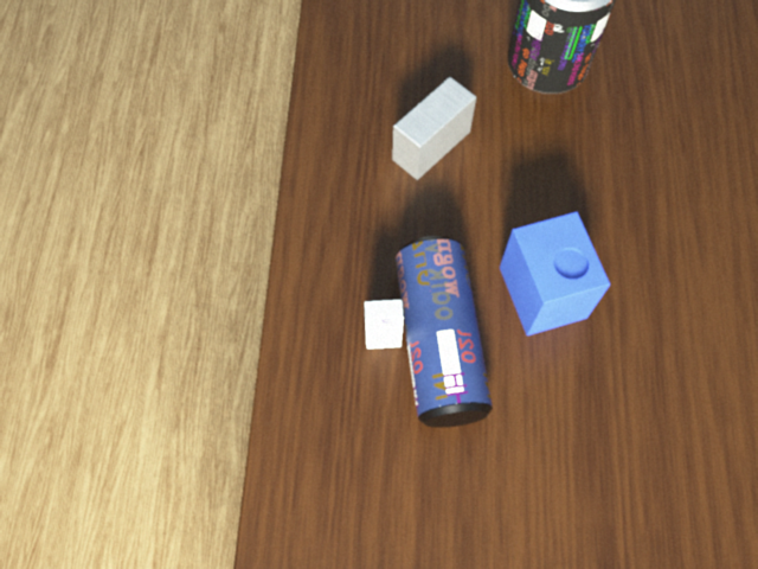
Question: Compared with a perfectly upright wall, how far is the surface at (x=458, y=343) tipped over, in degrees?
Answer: 74

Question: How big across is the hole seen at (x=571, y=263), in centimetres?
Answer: 2.5

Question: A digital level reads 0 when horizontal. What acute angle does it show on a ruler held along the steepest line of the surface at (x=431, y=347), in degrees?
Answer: 28

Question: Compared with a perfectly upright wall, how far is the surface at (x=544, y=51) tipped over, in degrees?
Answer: 0

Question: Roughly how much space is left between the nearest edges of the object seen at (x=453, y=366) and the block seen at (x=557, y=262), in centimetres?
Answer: 3.1

